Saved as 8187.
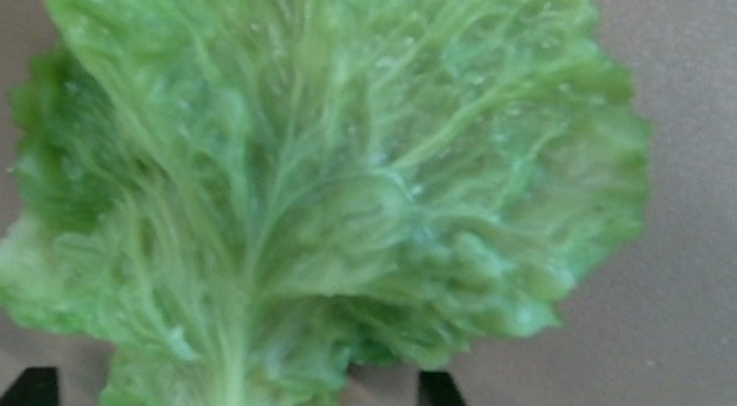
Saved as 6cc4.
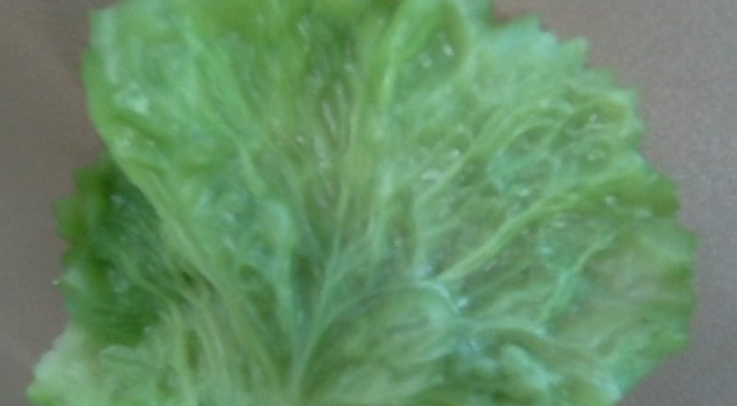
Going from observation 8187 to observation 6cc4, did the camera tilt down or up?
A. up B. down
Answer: A. up
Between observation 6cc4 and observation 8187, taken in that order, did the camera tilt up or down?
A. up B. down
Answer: B. down
